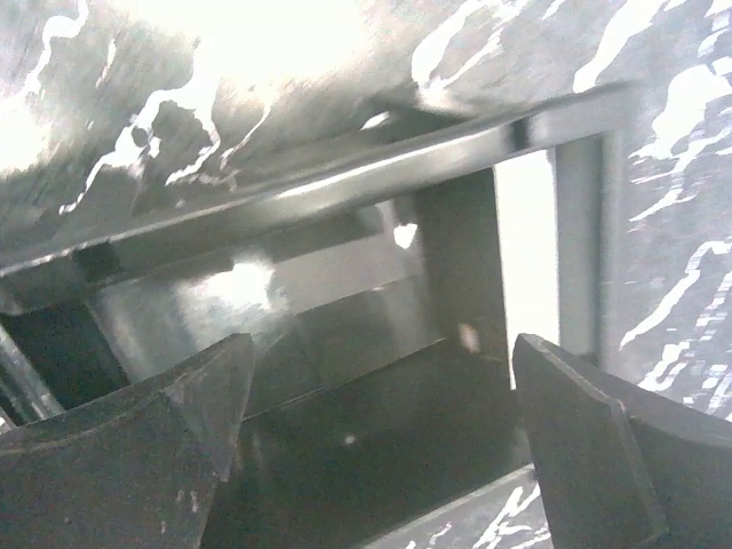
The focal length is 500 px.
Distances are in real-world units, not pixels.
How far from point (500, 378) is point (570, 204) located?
0.08 meters

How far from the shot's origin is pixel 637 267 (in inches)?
9.93

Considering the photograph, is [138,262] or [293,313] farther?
[293,313]

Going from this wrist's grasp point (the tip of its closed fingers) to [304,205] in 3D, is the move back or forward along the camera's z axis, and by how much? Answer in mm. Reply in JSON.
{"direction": "back", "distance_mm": 49}

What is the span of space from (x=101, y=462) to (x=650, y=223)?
0.26 m

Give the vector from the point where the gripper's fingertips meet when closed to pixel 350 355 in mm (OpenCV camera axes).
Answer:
(-11, 14, 63)

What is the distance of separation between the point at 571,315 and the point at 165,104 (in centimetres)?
14.4

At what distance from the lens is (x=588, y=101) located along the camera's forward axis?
0.11 m

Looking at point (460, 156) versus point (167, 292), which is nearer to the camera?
point (460, 156)

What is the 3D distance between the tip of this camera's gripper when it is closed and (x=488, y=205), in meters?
0.05

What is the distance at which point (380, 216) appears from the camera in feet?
0.63

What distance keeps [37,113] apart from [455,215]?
130mm

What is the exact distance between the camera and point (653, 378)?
29.5 cm

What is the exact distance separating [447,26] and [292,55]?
0.06 meters

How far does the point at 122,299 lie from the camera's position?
0.17 m

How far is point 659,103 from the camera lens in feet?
0.71

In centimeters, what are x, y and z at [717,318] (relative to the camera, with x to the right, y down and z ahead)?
(21.8, 2.7, 29.4)

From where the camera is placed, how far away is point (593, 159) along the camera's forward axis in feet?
0.41

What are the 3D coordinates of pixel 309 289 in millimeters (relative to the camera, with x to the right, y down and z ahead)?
(-22, 6, 195)

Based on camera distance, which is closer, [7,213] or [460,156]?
[460,156]

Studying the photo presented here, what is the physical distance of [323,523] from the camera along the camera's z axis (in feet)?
0.50

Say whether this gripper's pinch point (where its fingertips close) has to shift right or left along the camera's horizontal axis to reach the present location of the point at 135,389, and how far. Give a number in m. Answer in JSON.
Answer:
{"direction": "left", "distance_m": 0.052}

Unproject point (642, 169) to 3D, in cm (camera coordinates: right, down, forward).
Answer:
(13.1, -5.0, 22.8)

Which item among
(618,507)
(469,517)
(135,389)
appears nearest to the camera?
(618,507)

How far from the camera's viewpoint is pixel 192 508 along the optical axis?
0.338ft

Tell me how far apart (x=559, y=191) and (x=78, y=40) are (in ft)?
0.46

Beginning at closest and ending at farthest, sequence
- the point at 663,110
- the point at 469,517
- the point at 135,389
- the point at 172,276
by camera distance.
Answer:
the point at 135,389 → the point at 172,276 → the point at 663,110 → the point at 469,517
